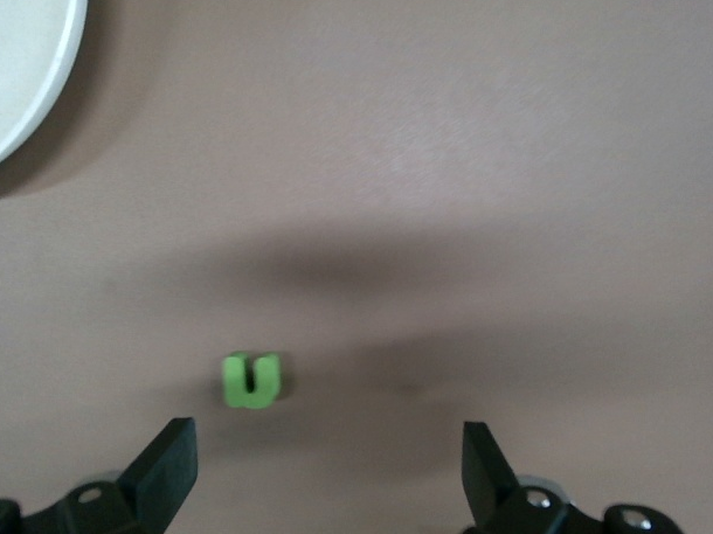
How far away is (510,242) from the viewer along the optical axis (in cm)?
19.4

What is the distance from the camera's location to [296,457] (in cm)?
21.2

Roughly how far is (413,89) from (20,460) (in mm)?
257

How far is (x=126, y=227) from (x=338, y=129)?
106mm

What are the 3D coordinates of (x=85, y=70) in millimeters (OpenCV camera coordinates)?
(-119, -87, 199)

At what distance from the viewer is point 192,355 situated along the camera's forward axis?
0.691ft

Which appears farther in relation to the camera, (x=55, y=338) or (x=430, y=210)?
(x=55, y=338)

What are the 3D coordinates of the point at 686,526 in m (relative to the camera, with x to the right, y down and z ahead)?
(0.149, 0.117, 0.202)

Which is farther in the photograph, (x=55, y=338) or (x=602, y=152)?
(x=55, y=338)

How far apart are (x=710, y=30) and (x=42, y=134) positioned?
28.7 cm

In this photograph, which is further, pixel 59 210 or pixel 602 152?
pixel 59 210

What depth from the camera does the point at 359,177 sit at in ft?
0.64

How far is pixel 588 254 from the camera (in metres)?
0.19

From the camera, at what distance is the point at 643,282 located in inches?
7.52

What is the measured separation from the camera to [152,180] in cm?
20.3

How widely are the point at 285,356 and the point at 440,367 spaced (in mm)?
70

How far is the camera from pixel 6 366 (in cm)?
21.8

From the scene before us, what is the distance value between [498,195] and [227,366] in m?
0.14

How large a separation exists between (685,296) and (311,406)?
17.1 centimetres

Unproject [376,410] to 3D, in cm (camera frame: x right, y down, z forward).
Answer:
(0.9, 6.6, 20.7)

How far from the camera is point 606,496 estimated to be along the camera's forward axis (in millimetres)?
203
